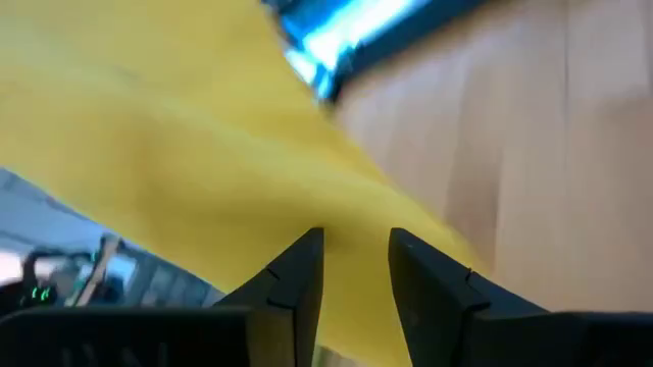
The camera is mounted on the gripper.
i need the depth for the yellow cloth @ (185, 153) Roughly 125 mm.
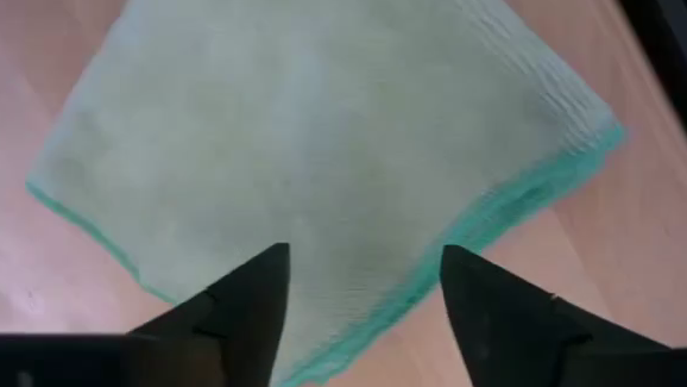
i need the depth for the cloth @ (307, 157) Roughly 176 mm.
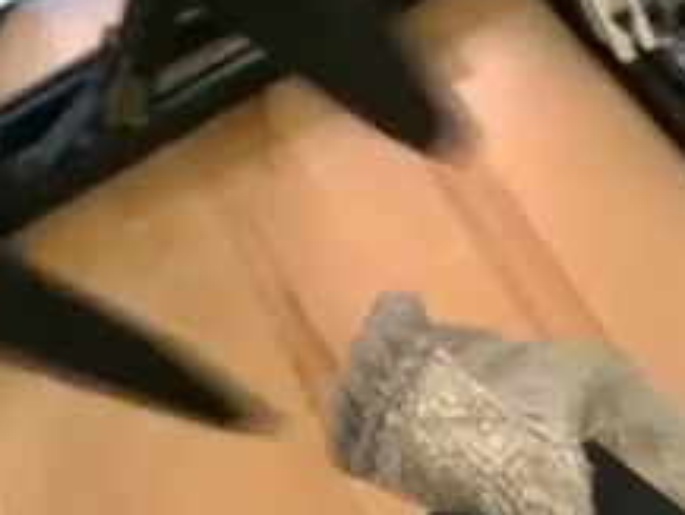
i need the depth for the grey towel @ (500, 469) Roughly 85 mm.
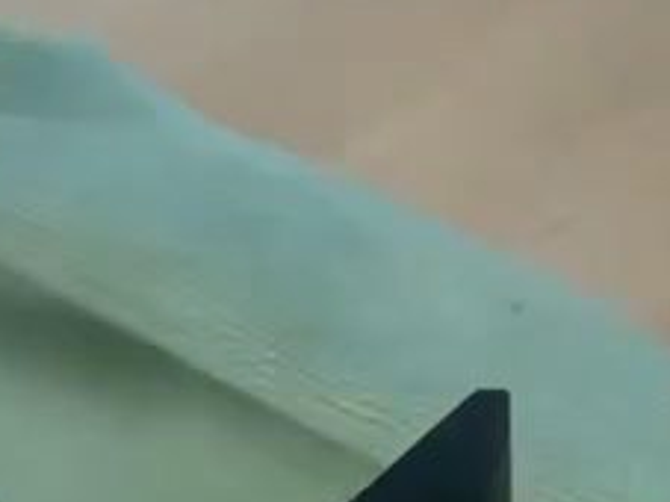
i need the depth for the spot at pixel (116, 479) Roughly 224 mm.
